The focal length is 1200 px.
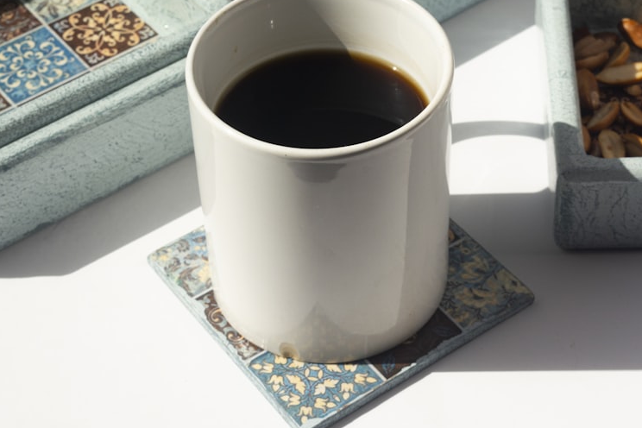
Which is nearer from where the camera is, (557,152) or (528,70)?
(557,152)

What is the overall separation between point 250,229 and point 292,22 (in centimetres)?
10

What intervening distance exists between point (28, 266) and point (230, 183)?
195 mm

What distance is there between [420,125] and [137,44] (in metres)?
0.29

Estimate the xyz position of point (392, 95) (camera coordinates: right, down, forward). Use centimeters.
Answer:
(3, -5, 51)

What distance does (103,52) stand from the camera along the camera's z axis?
0.69m

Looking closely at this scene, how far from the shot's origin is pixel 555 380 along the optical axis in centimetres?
55

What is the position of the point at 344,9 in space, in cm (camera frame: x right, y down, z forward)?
(1, -9, 51)

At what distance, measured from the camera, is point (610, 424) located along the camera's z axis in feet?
1.75

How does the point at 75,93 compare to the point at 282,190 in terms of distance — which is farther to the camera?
the point at 75,93

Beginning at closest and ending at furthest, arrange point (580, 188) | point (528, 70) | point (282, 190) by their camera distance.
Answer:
point (282, 190) → point (580, 188) → point (528, 70)

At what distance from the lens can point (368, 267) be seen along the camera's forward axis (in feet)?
1.59

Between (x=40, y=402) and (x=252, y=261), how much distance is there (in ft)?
0.46

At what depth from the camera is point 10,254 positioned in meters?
0.62

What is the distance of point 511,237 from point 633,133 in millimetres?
92

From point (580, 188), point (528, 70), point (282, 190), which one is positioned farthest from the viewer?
point (528, 70)

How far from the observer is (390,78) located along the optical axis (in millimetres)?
517

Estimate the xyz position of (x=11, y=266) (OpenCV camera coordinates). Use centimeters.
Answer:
(-16, 3, 61)

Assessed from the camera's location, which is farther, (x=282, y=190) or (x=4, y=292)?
(x=4, y=292)

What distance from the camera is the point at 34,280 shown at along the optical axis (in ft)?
1.99

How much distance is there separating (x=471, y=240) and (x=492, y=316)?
0.15 feet

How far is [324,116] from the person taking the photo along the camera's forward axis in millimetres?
514

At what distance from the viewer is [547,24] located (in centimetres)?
62
